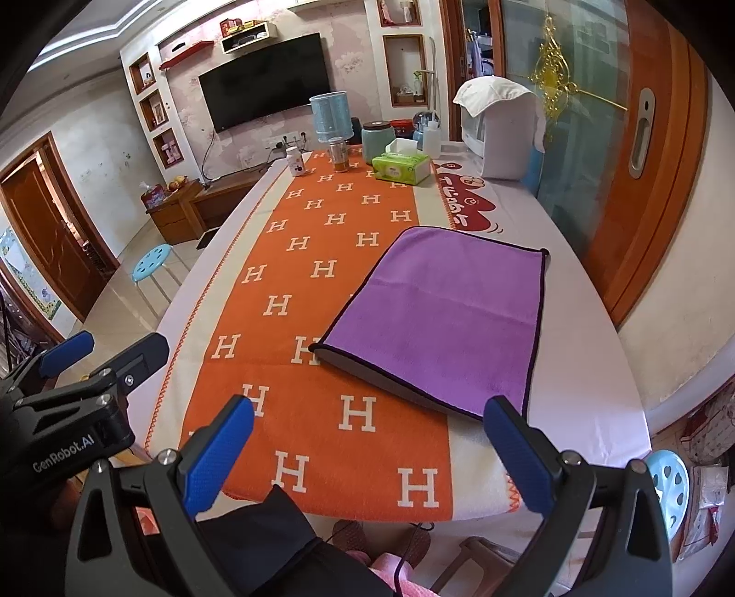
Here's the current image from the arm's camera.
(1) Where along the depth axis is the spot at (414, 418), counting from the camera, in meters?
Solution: About 0.314m.
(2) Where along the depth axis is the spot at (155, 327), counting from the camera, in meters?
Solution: About 1.589m.
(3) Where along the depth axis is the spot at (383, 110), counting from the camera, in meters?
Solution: About 1.743m.
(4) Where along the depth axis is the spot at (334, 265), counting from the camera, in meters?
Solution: About 0.508m.
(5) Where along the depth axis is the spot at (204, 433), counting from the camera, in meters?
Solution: About 0.082m.
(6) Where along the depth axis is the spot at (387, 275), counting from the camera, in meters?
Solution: About 0.462m.
